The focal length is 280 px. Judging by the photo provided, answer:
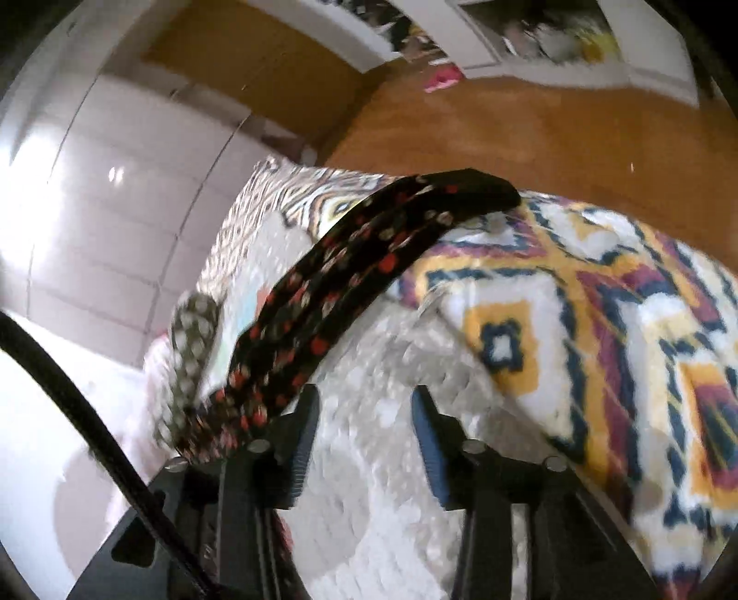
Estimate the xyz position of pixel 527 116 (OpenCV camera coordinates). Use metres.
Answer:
(0.645, -0.797, 0.778)

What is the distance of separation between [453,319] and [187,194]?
2.158 meters

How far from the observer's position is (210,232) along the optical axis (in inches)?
72.25

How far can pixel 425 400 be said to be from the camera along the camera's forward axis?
4.12 inches

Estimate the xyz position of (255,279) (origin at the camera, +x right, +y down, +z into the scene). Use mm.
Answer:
(-183, -61, 445)

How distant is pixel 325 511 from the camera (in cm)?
16.6

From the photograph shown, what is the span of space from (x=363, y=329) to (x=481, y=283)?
87mm

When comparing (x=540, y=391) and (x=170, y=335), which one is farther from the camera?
(x=170, y=335)

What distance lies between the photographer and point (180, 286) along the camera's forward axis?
189.1cm

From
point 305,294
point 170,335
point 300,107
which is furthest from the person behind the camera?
point 300,107

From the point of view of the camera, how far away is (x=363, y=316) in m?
0.206

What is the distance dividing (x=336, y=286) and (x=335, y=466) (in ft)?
0.468

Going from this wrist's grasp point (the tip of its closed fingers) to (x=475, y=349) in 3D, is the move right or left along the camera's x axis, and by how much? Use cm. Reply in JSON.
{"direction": "right", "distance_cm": 5.9}

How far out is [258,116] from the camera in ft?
6.322

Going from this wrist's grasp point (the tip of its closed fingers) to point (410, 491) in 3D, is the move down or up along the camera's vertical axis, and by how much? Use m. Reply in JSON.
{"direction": "down", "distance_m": 0.056}

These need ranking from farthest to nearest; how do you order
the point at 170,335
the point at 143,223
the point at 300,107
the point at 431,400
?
the point at 300,107
the point at 143,223
the point at 170,335
the point at 431,400

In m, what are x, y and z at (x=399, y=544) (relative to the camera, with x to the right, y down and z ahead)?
(0.019, 0.126, 0.119)

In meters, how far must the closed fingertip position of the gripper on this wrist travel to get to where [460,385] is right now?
0.047

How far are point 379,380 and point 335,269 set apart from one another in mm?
109

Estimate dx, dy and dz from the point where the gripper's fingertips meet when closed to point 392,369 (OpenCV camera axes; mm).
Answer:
(15, -5, 36)

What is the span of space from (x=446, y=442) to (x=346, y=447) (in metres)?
0.110

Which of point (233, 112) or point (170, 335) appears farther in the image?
point (233, 112)

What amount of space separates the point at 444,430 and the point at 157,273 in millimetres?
2361

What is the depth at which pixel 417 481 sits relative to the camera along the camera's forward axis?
0.421 feet

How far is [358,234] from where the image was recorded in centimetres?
24.5

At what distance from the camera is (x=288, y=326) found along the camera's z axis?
0.830 feet
